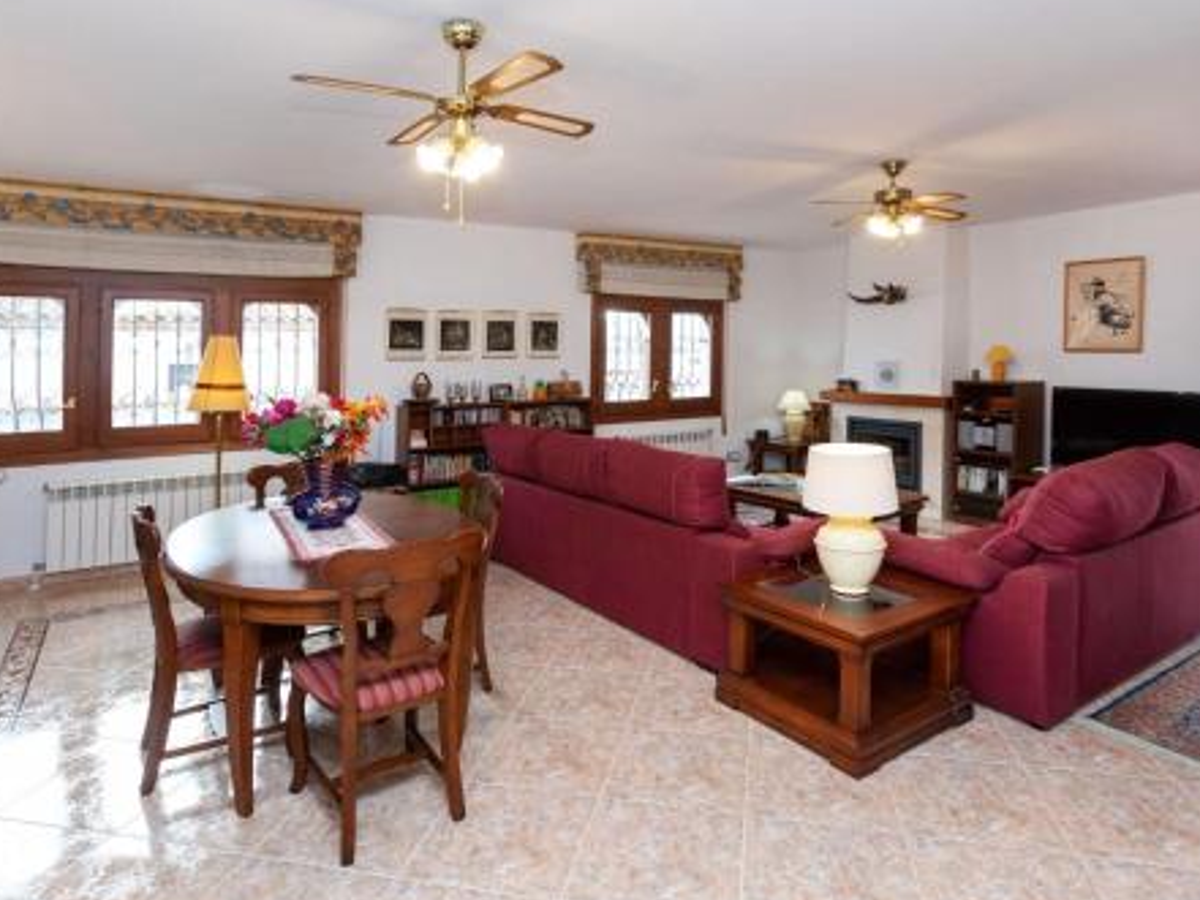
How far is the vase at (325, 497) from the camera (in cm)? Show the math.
Endpoints: (325, 455), (325, 529)
Real size ≈ 29.2 cm
Size in pixels = 529 - 455 = 74 px
Focal length ≈ 830 px
Depth = focal length * real size / size in pixels = 830 * 29.2 / 74 = 327.5 cm
